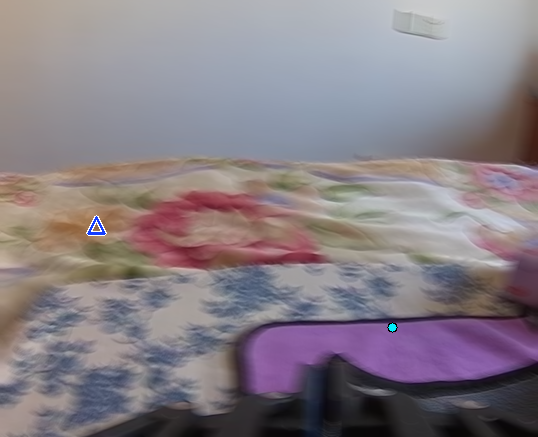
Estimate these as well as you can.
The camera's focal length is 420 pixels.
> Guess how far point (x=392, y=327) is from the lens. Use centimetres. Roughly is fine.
about 35 cm
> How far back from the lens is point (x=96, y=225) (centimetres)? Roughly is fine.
about 61 cm
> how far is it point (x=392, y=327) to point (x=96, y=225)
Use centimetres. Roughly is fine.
about 46 cm
